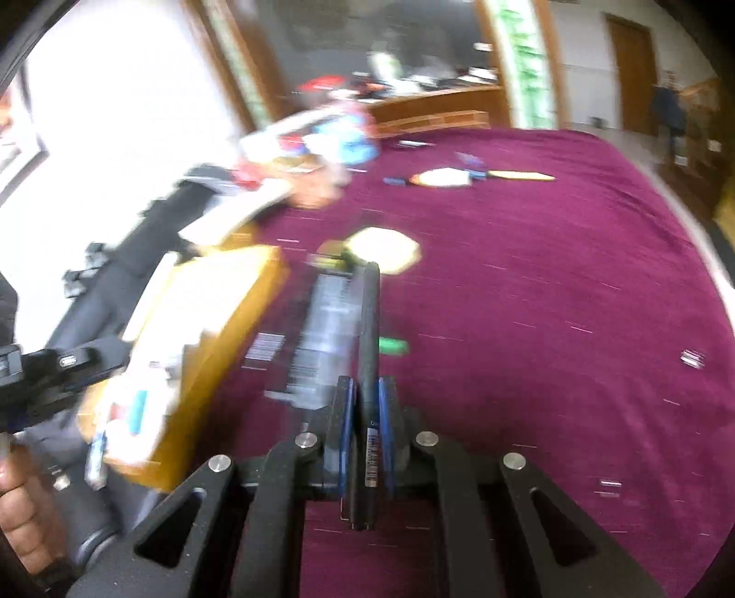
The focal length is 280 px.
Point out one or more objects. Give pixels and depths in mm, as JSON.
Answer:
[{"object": "black pen", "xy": [369, 349], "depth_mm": 134}, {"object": "box", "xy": [201, 349], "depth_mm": 239}, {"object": "tabletop", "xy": [527, 294], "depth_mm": 224}]

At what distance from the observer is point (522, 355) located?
0.19m

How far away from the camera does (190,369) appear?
0.22 metres

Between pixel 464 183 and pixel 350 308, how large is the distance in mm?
301

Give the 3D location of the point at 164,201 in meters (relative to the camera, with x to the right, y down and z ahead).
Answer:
(-1.089, -0.583, 1.155)

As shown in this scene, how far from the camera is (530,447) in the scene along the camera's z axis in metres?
0.14

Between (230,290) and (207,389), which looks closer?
(207,389)

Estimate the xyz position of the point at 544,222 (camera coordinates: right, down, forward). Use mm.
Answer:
(216, -106, 282)

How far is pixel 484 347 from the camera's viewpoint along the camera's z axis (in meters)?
0.20

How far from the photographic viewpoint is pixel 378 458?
0.10 metres

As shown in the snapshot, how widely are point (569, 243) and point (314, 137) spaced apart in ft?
1.70

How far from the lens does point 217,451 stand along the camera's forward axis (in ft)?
0.67

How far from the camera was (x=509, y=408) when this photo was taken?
0.543 feet

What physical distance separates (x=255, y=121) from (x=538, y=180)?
178.5cm

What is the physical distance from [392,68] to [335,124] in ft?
3.17

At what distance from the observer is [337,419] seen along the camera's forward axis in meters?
0.09

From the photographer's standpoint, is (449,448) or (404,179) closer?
(449,448)

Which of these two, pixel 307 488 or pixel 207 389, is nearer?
pixel 307 488
